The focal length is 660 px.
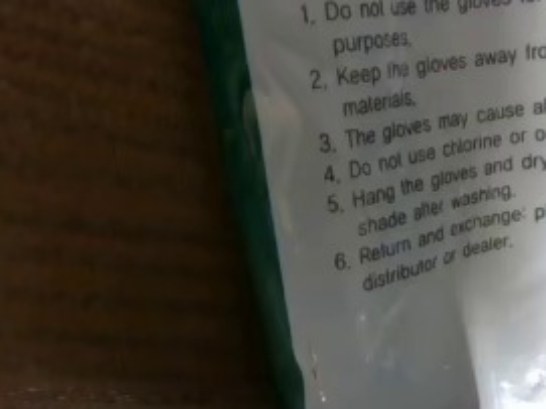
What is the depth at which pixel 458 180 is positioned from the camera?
87 millimetres

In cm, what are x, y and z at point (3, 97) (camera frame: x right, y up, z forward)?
(-2.9, 1.2, 7.8)

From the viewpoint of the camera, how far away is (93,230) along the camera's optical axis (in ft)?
0.27

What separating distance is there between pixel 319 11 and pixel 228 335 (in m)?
0.04

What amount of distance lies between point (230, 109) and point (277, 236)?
0.02 meters

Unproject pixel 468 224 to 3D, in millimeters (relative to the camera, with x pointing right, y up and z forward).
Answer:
(27, -3, 89)

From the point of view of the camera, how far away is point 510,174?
0.09 meters

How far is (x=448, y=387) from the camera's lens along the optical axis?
91 millimetres

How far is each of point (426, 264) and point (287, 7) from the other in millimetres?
38

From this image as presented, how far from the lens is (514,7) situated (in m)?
0.08

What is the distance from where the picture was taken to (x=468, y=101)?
8.5 cm

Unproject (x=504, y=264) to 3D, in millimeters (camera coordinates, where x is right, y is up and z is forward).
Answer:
(34, -9, 92)

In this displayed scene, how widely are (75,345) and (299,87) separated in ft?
0.14

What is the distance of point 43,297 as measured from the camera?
0.273 ft

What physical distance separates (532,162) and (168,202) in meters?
0.05

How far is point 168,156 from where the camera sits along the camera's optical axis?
0.273 feet

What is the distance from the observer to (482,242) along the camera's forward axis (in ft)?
0.30
